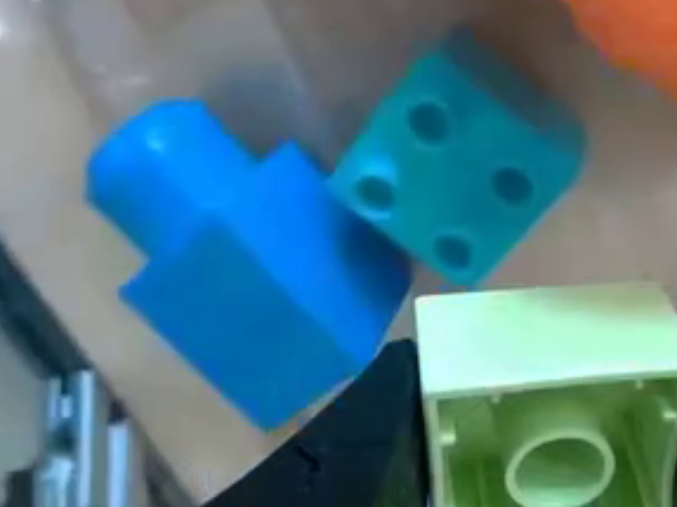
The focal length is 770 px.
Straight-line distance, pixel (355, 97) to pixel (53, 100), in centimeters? 6.8 centimeters
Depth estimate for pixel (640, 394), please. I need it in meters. 0.090 meters
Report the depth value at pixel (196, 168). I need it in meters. 0.140 meters
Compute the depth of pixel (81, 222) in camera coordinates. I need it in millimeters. 193 millimeters
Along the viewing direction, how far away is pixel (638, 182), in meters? 0.138 meters
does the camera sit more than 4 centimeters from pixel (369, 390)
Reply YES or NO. YES
